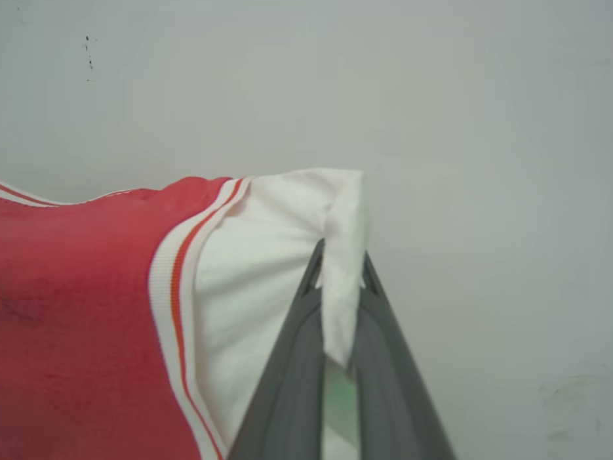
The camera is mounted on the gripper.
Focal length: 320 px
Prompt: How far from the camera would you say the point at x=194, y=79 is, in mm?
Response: It's 371 millimeters away.

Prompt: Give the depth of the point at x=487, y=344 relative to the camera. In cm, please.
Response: That's 43.2 centimeters.

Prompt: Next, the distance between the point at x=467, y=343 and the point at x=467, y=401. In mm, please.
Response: About 107 millimeters apart.

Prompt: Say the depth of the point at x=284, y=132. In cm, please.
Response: It's roughly 37.7 centimeters from the lens.

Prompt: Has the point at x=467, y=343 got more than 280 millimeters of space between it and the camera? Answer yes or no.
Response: yes

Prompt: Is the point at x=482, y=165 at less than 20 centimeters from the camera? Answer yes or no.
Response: no

